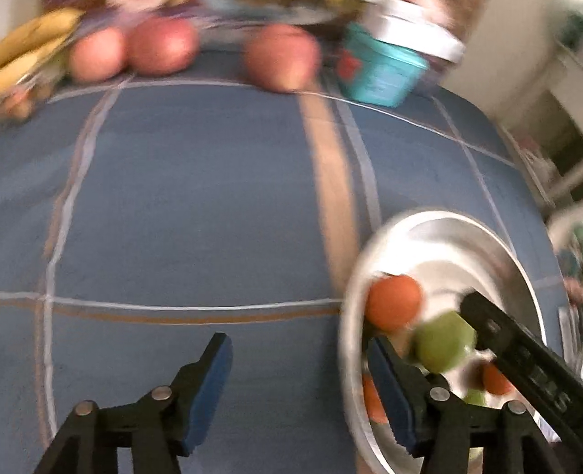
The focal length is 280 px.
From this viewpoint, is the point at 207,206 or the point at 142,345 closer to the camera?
the point at 142,345

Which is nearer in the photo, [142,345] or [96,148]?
[142,345]

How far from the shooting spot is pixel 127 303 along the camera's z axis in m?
0.146

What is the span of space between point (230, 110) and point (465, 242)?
0.247 metres

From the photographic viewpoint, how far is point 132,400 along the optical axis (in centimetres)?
12.2

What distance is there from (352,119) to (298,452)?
299mm

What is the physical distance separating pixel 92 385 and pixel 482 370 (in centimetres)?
30.2

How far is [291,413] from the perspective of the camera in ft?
0.466

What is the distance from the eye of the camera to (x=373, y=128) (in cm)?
27.9

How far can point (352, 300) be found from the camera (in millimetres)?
151

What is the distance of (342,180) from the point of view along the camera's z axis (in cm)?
22.5

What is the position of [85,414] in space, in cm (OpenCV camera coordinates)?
(-6.2, 5.0, 5.3)

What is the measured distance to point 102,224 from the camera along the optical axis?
0.163 meters

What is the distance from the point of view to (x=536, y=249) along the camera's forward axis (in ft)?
0.976

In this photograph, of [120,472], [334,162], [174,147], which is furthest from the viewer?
[334,162]

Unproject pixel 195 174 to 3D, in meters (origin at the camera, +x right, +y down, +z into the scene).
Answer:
(-0.071, -0.048, 0.197)

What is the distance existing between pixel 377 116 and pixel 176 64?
0.231 meters

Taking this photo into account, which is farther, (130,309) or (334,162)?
(334,162)

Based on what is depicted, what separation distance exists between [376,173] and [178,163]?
16.9 centimetres

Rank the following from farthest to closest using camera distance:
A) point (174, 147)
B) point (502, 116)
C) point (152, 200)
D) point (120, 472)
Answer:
point (502, 116) → point (174, 147) → point (152, 200) → point (120, 472)

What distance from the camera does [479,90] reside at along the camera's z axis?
432mm

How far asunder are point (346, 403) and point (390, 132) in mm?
272

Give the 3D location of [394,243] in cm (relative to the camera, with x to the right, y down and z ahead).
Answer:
(7.1, 0.4, 18.5)
